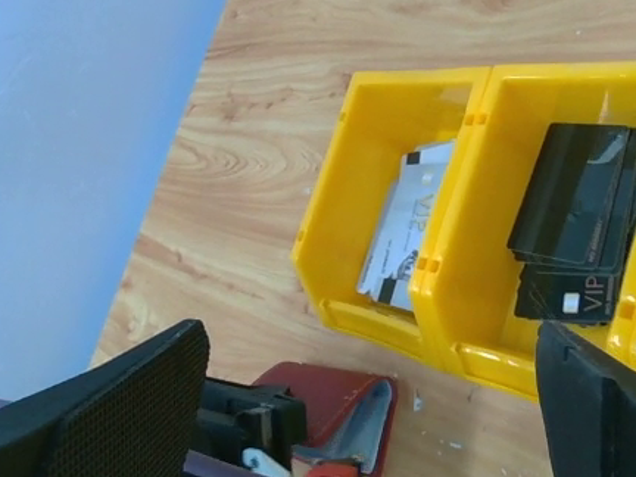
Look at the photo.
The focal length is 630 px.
the surface at (607, 265) depth value:
32.8 cm
depth reading for the surface at (227, 395):
35.9 cm
the surface at (46, 46) distance from viewpoint:
73.7 cm
true distance the surface at (561, 170) to the surface at (380, 225):
14.4 cm
the surface at (561, 170) depth value:
36.8 cm
